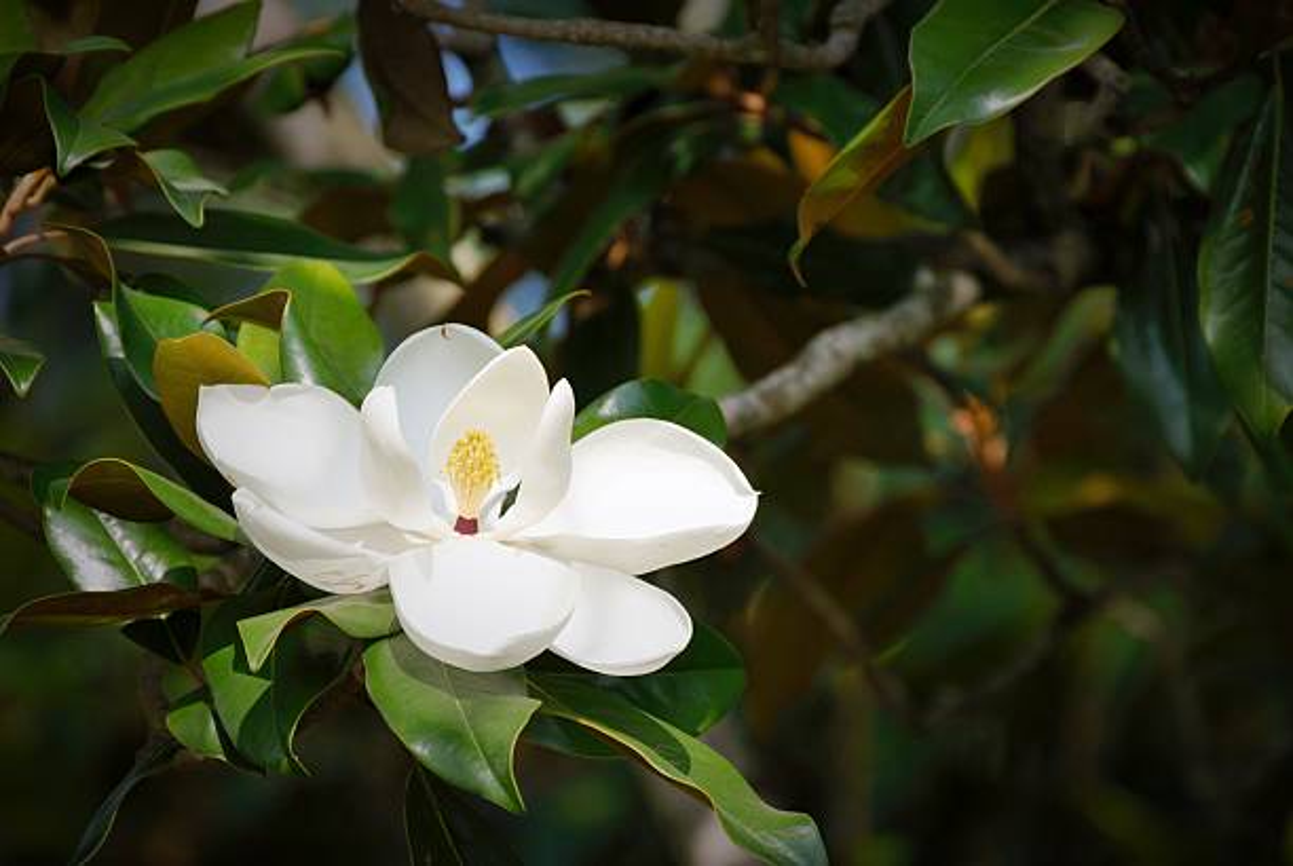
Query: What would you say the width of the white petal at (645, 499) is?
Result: 54 mm
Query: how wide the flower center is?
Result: 19 mm
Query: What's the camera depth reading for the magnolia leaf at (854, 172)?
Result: 962 mm
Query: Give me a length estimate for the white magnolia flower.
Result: 190 mm
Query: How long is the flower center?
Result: 37 mm
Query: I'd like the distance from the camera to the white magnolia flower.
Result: 896 mm
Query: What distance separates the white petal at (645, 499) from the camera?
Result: 900 mm
